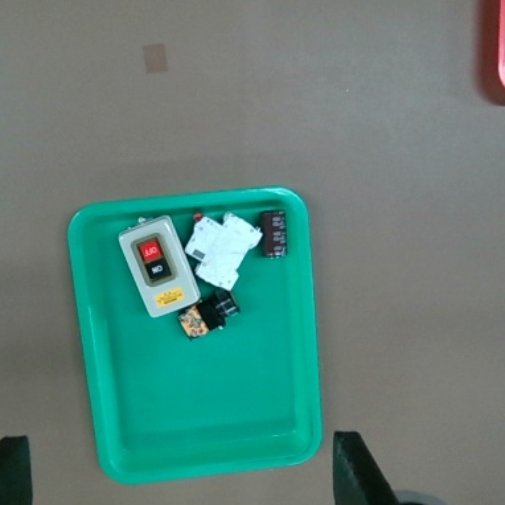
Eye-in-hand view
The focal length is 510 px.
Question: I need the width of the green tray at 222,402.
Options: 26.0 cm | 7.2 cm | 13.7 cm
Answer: 26.0 cm

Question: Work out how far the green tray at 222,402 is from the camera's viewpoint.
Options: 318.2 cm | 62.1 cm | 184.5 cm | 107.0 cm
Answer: 62.1 cm

